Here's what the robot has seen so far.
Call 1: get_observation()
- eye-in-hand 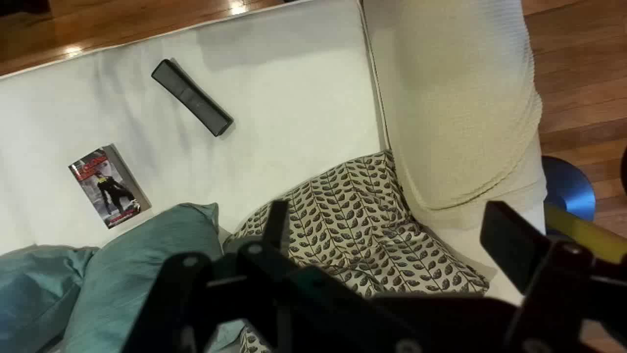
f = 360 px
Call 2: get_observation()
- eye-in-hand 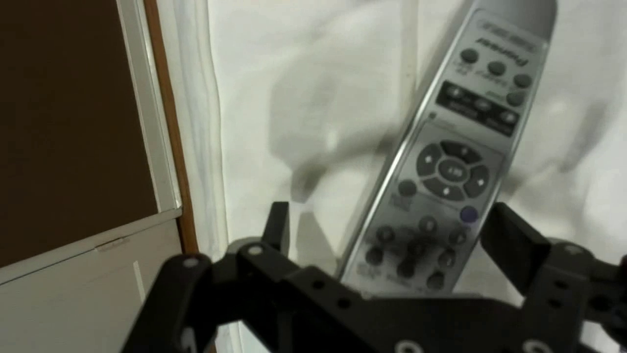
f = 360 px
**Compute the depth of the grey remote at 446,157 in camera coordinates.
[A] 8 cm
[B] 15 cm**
B

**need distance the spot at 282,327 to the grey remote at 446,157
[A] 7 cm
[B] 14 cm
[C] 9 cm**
C

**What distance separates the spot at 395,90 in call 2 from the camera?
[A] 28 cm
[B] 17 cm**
B

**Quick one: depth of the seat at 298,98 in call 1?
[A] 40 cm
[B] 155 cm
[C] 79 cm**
C

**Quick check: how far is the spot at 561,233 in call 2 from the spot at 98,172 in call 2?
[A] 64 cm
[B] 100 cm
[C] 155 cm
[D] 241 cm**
C

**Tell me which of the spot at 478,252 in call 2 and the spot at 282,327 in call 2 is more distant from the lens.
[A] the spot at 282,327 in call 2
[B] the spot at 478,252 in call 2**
B

